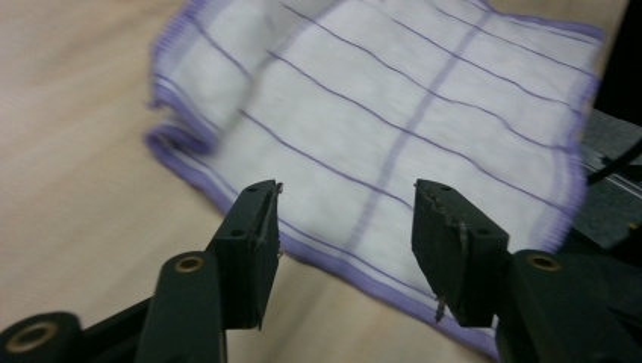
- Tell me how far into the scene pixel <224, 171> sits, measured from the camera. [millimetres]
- The depth is 150 millimetres.
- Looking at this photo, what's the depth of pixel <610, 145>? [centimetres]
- Looks like 117.7 centimetres.
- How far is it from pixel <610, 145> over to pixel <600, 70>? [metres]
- About 1.246 metres, straight-line.
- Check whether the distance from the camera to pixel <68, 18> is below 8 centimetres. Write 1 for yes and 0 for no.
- 0
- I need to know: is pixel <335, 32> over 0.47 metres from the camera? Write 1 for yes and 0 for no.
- 0
